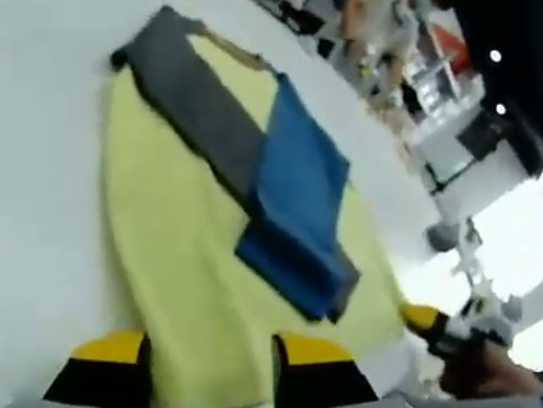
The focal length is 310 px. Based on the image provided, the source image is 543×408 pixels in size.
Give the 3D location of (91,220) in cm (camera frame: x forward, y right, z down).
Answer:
(12.4, -8.3, 0.8)

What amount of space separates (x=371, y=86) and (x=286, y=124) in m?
1.53

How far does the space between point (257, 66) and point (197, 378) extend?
0.42 m

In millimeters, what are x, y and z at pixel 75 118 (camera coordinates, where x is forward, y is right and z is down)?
(145, -111, -51)

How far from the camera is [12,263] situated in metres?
0.09

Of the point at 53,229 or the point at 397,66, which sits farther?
the point at 397,66

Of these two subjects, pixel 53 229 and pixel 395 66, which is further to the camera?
pixel 395 66

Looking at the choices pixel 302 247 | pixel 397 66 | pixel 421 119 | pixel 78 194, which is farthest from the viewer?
pixel 421 119

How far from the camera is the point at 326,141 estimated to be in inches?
17.11

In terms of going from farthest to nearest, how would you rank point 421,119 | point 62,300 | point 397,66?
point 421,119, point 397,66, point 62,300

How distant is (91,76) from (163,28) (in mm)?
143

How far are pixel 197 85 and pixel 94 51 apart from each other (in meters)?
0.10

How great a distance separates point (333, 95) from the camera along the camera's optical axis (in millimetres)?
896

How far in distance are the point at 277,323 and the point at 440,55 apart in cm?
403.3

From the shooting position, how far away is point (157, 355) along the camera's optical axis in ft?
0.38

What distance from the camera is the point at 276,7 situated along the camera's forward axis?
2.13 m

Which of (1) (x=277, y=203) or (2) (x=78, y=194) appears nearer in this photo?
(2) (x=78, y=194)

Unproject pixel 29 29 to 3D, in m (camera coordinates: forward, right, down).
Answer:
(0.144, -0.169, -0.133)

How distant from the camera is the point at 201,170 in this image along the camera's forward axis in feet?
0.68

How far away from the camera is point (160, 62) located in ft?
0.75

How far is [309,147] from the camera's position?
38.7cm

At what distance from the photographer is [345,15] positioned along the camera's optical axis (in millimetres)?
1411

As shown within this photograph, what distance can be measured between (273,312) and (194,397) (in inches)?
3.17
